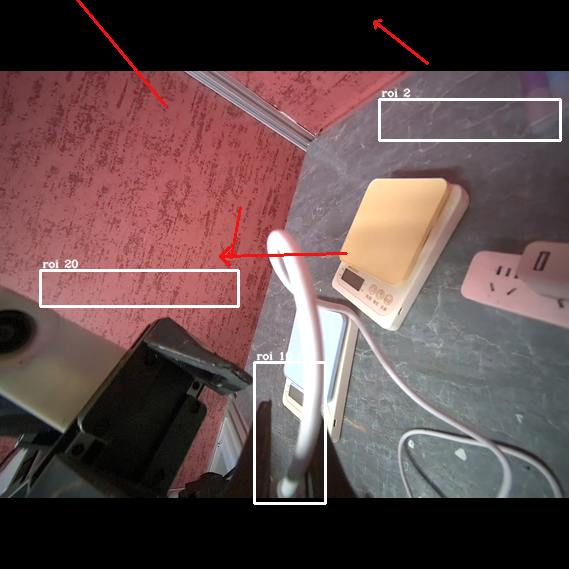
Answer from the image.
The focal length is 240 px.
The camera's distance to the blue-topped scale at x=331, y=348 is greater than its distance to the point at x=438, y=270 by 7.1cm.
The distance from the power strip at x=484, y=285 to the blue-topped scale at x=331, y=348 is 19.7cm.
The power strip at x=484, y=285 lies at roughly 21.9cm from the camera.
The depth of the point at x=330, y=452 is 7.0cm.
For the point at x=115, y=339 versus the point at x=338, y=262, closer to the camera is the point at x=338, y=262.
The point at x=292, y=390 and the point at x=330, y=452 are 38.5cm apart.
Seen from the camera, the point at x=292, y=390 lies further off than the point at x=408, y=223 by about 13.8cm.
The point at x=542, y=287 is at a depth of 16.1cm.
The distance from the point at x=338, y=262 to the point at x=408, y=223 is 15.9cm.
